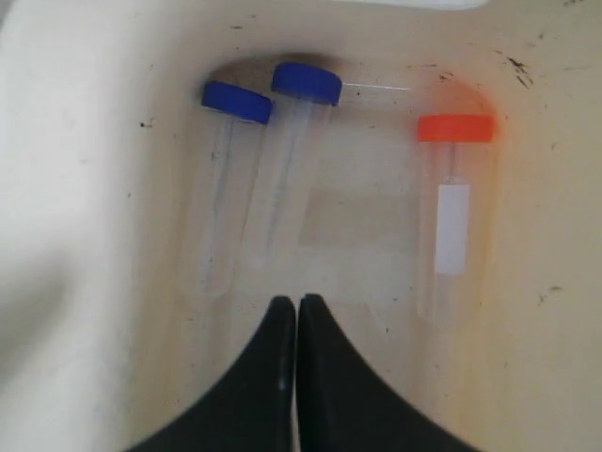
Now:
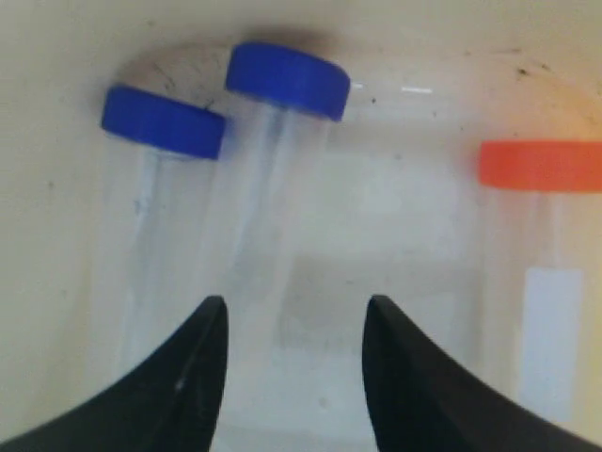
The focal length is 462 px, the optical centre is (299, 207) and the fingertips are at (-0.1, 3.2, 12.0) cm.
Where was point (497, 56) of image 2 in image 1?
[425, 68]
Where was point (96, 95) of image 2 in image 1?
[199, 86]
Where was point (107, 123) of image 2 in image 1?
[205, 102]
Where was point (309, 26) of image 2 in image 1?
[320, 51]
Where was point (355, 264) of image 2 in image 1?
[345, 192]
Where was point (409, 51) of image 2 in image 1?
[377, 64]
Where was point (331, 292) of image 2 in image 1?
[331, 209]
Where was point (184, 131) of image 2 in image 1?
[251, 105]
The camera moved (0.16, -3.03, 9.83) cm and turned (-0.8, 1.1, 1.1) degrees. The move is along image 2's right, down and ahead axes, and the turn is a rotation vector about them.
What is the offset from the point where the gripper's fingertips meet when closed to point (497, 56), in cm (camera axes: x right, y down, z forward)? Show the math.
In image 1: (425, 68)
Lens distortion: small
Without the rotation = (425, 68) rotated by (0.8, -1.1, -1.1) degrees = (413, 59)
Parallax in x = 413 - 497 = -84 px
Pixels from centre = 413 - 299 = 114 px
Depth = (focal length * move right - pixels from centre * move ahead) / parallax = (462 * 0.16 - 114 * 9.83) / (-84) = (73.92 - 1120.62) / (-84) = -1046.7 / (-84) = 12.5 cm
Right of the camera = (x - centre x) * depth / focal length = (497 - 299) * 12.5 / 462 = 5.4 cm
Down from the camera = (y - centre y) * depth / focal length = (56 - 207) * 12.5 / 462 = -4.1 cm
From the fingertips = (right, down, depth) - fingertips = (5.4, -4.1, 12.5) - (-0.1, 3.2, 12.0) = (5.5, -7.3, 0.5) cm
Is that point where the fingertips would close? no
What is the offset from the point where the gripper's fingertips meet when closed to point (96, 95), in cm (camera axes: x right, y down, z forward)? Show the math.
In image 1: (199, 86)
Lens distortion: small
Without the rotation = (199, 86) rotated by (0.8, -1.1, -1.1) degrees = (187, 81)
Parallax in x = 187 - 96 = 91 px
Pixels from centre = 187 - 299 = -112 px
Depth = (focal length * move right - pixels from centre * move ahead) / parallax = (462 * 0.16 - (-112) * 9.83) / 91 = (73.92 - (-1100.96)) / 91 = 1174.88 / 91 = 12.9 cm
Right of the camera = (x - centre x) * depth / focal length = (96 - 299) * 12.9 / 462 = -5.7 cm
Down from the camera = (y - centre y) * depth / focal length = (95 - 207) * 12.9 / 462 = -3.1 cm
From the fingertips = (right, down, depth) - fingertips = (-5.7, -3.1, 12.9) - (-0.1, 3.2, 12.0) = (-5.6, -6.3, 0.9) cm
Is that point where the fingertips would close? no
